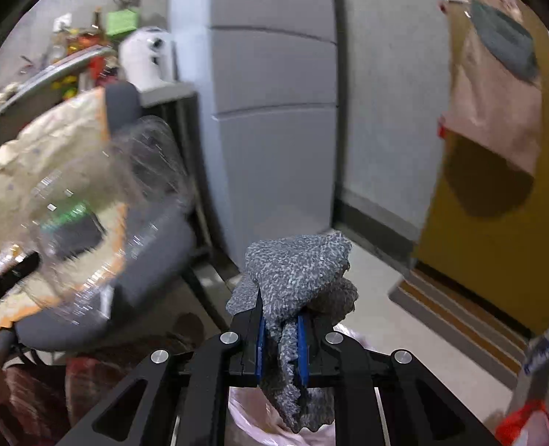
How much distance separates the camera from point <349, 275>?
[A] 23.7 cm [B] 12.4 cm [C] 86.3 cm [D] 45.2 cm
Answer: [C]
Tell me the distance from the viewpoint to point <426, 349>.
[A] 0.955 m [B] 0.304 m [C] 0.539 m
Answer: [C]
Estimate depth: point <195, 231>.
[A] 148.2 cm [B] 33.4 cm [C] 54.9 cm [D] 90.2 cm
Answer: [D]
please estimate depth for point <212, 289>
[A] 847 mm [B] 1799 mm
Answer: [A]
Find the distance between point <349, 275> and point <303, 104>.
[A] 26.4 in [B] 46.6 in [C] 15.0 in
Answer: [A]
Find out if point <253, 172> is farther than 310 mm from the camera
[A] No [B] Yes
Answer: [B]
